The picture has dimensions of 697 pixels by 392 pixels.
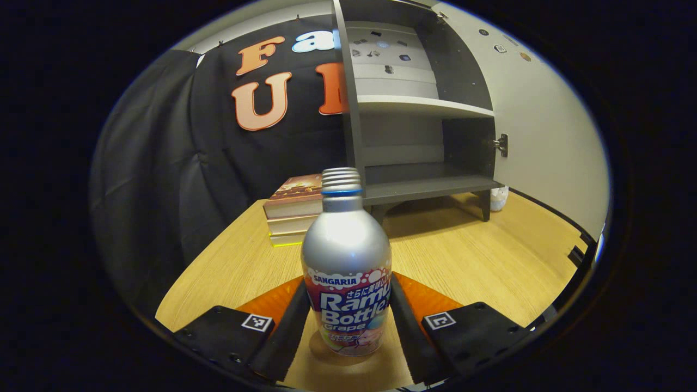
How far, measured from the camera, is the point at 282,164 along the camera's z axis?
0.726m

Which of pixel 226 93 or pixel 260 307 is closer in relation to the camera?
pixel 260 307

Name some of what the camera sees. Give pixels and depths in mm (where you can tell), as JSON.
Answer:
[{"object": "upright bottle", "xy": [347, 256], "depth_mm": 87}, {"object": "counter", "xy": [463, 256], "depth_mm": 282}, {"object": "cabinet", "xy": [414, 109]}]

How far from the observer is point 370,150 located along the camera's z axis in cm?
53.7

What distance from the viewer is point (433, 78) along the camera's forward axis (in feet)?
1.489

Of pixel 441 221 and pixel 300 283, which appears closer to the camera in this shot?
pixel 300 283

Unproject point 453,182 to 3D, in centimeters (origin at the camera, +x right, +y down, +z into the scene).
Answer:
(22.6, -4.2, 34.3)

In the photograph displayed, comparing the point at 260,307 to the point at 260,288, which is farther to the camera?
the point at 260,288

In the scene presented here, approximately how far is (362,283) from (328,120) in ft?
2.369

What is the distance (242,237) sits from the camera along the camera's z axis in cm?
43.5

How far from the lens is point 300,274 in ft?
0.985

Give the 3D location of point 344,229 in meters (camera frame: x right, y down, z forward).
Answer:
(-0.004, 0.019, 0.095)

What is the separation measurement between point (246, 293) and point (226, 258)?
15.3cm

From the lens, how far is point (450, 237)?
350 millimetres

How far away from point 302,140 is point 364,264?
2.350 feet

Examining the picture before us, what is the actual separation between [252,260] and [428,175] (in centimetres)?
48.2

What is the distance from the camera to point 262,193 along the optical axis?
776 mm

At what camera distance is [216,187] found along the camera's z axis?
0.689 m
